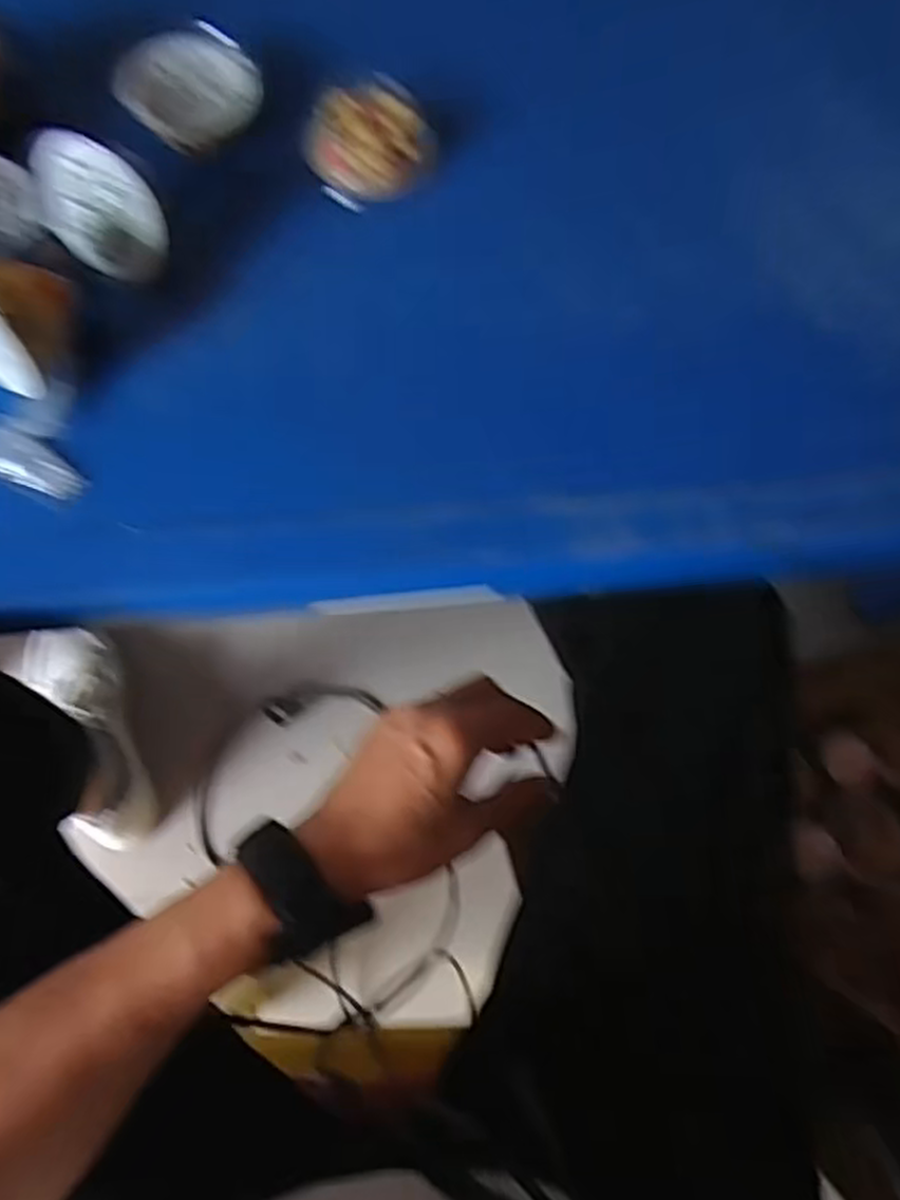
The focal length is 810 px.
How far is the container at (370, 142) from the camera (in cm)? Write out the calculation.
Edges: (336, 85), (397, 198)
True size ≈ 7.2 cm
Size in pixels = √((397 − 336)² + (198 − 85)²) = 128 px
Depth = focal length × true size / size in pixels = 810 × 7.2 / 128 = 45.6 cm
